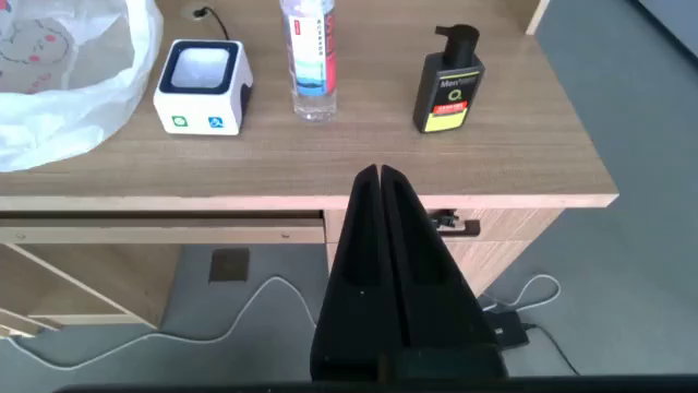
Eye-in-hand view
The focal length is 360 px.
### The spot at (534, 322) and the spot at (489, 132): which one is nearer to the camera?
The spot at (489, 132) is closest.

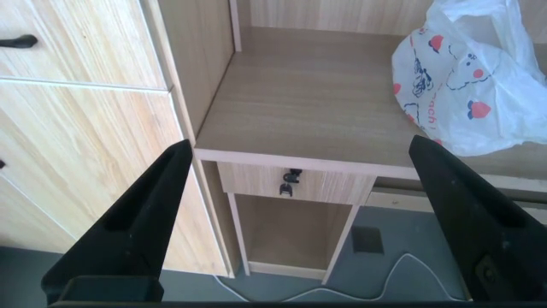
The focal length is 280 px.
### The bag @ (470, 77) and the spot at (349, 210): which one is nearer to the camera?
The bag @ (470, 77) is closest.

